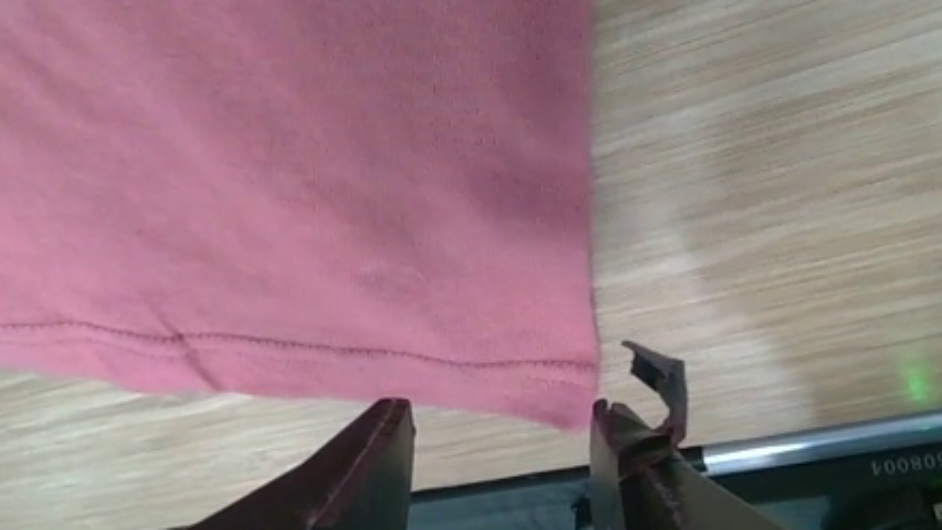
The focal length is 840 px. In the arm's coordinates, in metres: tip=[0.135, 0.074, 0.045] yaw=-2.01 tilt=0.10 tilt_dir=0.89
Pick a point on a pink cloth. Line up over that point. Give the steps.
Pink cloth: at (207, 91)
Where the gripper would land: (518, 268)
Offset right in the image ≈ -0.055 m
Offset up in the image ≈ 0.040 m
Image right, in the arm's axes = (cos(yaw), sin(yaw)) = (cos(-2.01), sin(-2.01)) = (-0.425, -0.905)
Image up, in the arm's axes = (-sin(yaw), cos(yaw)) = (0.905, -0.425)
Move = offset right × image right + offset up × image up = -0.055 × (-0.425, -0.905) + 0.040 × (0.905, -0.425) = (0.060, 0.033) m
Target = tip + move = (0.135, 0.074) + (0.060, 0.033) = (0.195, 0.107) m
Length of the move = √(0.060² + 0.033²) = 0.068 m
Lined up to begin with (within 0.02 m)? 0.068 ≥ 0.02, so no
